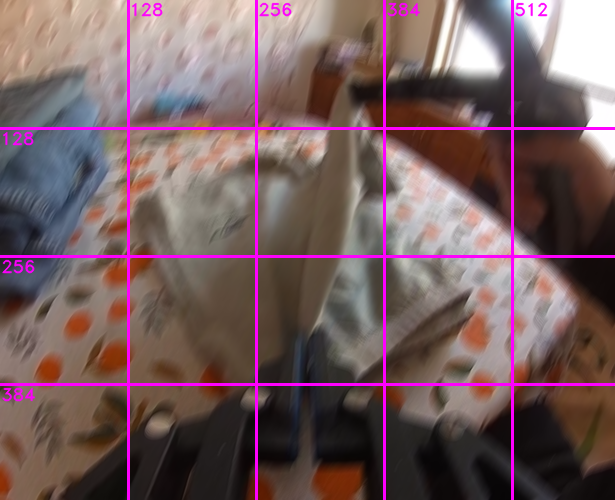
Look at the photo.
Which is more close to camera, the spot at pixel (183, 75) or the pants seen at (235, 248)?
The pants seen at (235, 248) is in front.
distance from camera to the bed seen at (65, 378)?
I'd say 13.0 centimetres.
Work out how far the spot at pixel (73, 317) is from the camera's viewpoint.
About 16.4 centimetres.
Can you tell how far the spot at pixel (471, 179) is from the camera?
Somewhere near 130.7 centimetres.
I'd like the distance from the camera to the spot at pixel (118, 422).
About 12.3 centimetres from the camera.
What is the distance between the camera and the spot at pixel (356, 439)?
Estimated at 6.6 centimetres.
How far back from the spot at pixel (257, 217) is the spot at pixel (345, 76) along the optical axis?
About 160.8 centimetres further away.
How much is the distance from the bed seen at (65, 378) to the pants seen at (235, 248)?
Approximately 15.6 centimetres.
